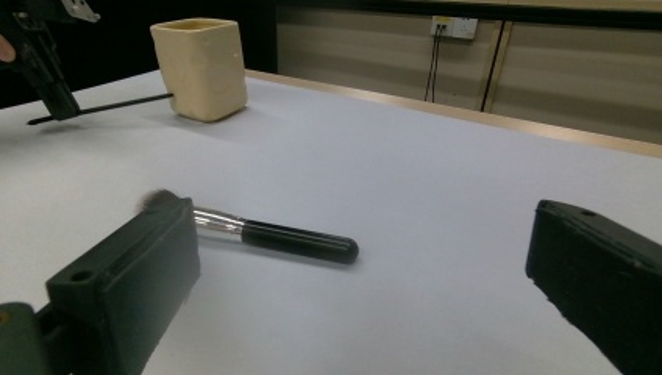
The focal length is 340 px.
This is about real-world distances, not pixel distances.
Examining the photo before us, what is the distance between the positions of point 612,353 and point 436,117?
398mm

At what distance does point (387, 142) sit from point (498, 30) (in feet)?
3.91

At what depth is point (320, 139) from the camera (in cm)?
38.4

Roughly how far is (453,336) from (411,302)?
0.03 m

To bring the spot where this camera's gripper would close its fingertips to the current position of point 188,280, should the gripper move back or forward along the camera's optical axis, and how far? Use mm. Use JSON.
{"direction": "back", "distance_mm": 27}

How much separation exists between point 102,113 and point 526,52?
1387mm

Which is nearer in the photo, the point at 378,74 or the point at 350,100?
the point at 350,100

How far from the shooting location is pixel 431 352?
0.17 metres

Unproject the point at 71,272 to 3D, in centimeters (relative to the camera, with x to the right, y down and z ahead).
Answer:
(-4.4, 1.5, 5.7)

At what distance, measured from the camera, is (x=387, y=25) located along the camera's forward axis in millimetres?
1446

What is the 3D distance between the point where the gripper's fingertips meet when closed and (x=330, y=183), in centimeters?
19.6

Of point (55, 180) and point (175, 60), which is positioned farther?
point (175, 60)

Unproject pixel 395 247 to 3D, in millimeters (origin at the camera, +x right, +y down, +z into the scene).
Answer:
(46, 43, 238)

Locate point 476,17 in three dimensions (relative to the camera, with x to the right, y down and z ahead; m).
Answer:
(0.422, -0.485, 0.968)

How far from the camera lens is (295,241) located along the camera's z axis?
8.97 inches

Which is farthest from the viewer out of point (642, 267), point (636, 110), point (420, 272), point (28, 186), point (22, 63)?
point (636, 110)

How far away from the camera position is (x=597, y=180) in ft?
1.01

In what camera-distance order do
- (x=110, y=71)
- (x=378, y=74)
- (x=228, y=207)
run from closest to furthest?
(x=228, y=207) → (x=110, y=71) → (x=378, y=74)

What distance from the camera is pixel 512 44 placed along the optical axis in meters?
1.28

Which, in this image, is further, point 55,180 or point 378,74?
point 378,74

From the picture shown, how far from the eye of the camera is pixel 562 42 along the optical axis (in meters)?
1.20

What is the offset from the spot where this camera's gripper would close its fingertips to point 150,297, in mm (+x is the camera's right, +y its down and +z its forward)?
(-46, 16, -43)

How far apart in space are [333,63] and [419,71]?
0.42 metres

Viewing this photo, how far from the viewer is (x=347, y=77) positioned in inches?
64.89

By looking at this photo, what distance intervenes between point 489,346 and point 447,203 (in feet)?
0.41

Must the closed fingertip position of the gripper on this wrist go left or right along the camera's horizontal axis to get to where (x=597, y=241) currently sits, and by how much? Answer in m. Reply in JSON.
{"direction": "right", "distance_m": 0.046}

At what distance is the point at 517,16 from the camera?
91.8cm
